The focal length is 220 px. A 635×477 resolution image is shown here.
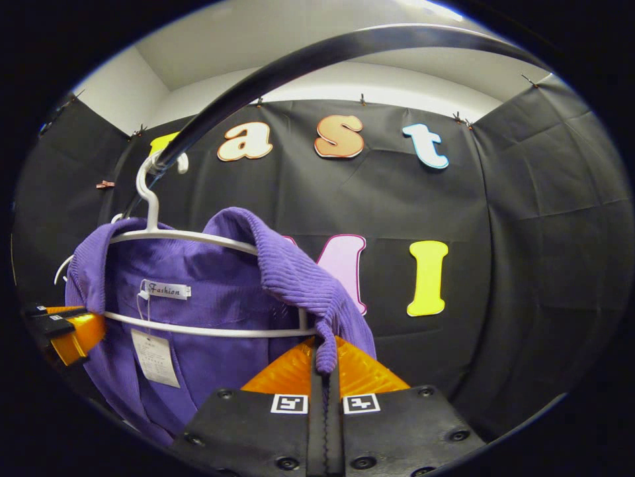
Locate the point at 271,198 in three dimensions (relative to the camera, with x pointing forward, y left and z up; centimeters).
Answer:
(69.7, 15.6, 15.4)

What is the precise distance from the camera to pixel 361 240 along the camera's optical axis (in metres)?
0.682

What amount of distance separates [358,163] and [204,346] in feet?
2.509

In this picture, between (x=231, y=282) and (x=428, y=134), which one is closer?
(x=231, y=282)

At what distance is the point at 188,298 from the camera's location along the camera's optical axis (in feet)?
0.520

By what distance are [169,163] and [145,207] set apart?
797mm

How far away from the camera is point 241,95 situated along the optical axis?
86mm

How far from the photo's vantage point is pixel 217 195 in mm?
689

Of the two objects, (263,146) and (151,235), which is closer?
(151,235)

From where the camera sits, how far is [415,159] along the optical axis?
29.32 inches

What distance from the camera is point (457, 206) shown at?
2.375 feet

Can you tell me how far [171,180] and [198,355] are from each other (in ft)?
2.728

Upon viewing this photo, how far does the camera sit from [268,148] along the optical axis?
0.730 m

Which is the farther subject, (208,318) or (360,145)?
(360,145)

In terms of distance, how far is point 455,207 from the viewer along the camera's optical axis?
2.371 ft

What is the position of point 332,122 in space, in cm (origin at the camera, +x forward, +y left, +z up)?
(75.8, -5.8, 54.2)

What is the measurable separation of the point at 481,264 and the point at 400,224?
0.438 metres

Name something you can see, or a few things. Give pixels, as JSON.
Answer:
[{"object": "hanger", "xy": [188, 237]}, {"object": "black rail", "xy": [309, 59]}, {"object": "paper tag", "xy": [157, 358]}]
